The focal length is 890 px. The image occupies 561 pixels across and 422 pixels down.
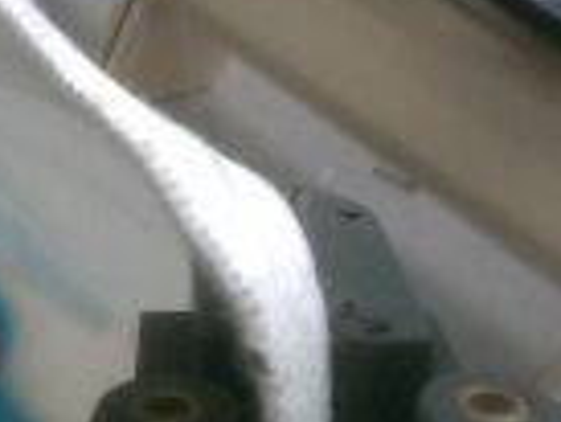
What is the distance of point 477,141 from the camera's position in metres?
1.696

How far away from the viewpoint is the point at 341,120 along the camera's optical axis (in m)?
1.816

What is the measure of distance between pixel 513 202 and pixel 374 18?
1.415 ft

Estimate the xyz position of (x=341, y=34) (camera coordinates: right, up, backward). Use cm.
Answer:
(11.6, 34.3, -175.3)

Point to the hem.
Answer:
(255,305)

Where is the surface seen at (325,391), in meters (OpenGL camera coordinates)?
(0.004, -0.016, -0.080)

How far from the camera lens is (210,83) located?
2505 millimetres

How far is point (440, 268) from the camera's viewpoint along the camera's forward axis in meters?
2.387

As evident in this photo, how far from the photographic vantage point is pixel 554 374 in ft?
6.460

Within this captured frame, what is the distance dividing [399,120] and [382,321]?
1.700 metres

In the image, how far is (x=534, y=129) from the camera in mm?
1635

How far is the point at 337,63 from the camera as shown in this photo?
1.777 metres

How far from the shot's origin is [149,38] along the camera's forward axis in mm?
2041

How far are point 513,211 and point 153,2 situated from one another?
2.889 ft
